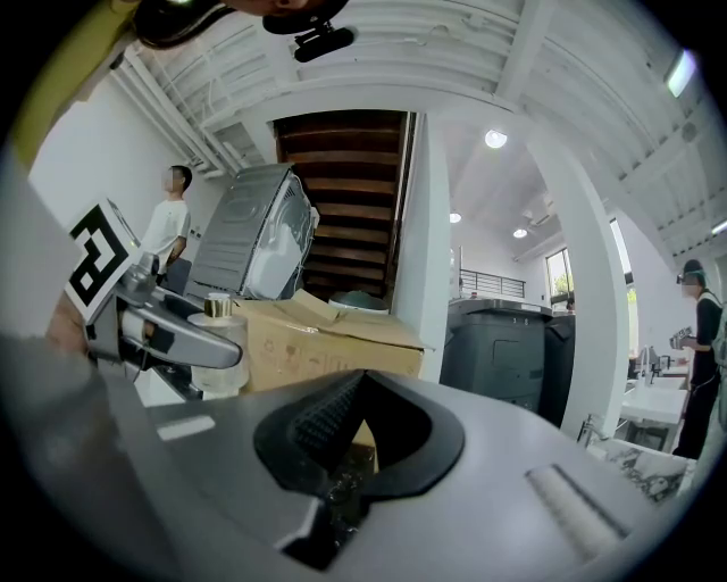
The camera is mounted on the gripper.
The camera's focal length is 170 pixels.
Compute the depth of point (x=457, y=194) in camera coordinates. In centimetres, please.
Approximately 435.5 centimetres.
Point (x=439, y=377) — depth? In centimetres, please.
About 51.8 centimetres.
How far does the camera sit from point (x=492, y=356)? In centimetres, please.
Maybe 61.4 centimetres.
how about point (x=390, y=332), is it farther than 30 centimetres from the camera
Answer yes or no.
Yes.
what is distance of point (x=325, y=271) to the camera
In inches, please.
Around 91.4 inches.
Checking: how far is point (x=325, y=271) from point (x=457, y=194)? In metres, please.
Just about 4.537 metres.
